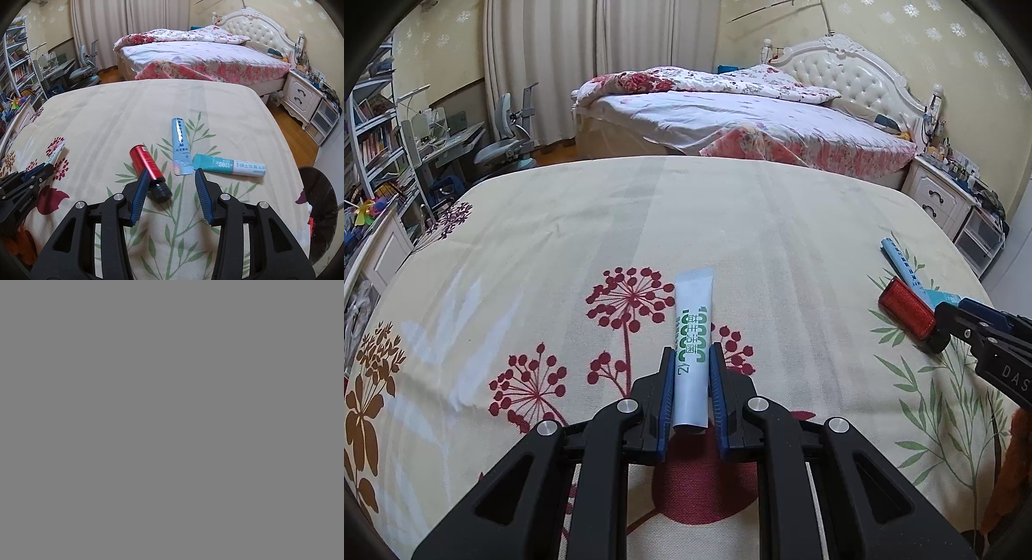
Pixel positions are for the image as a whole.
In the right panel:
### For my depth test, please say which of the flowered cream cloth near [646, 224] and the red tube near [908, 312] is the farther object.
The flowered cream cloth

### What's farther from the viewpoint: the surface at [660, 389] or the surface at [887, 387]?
The surface at [887, 387]

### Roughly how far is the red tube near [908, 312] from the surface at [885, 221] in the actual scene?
166mm

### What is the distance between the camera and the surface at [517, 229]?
212mm

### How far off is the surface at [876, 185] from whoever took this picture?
329mm

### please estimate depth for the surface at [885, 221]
252mm

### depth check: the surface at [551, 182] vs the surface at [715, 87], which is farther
The surface at [715, 87]

